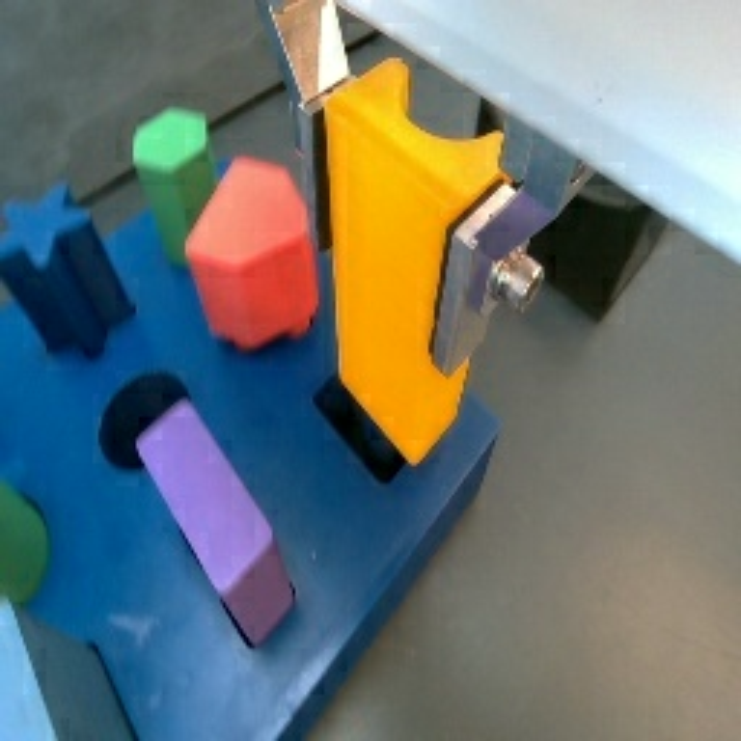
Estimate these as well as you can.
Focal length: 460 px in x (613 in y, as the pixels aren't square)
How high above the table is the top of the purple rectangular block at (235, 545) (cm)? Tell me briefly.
Its top is 10.1cm up.
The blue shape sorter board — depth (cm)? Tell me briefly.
18.2cm, roughly.
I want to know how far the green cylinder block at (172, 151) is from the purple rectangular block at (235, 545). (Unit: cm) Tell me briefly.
Roughly 16.3cm.
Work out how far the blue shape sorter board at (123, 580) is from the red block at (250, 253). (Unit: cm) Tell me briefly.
Roughly 11.3cm in a straight line.
